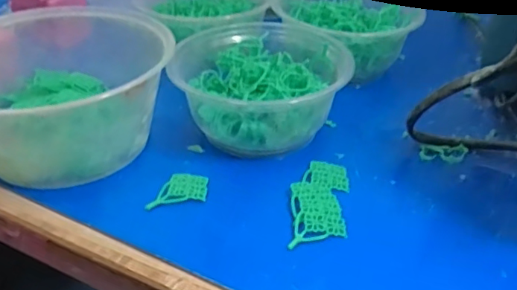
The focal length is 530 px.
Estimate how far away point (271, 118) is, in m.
0.386
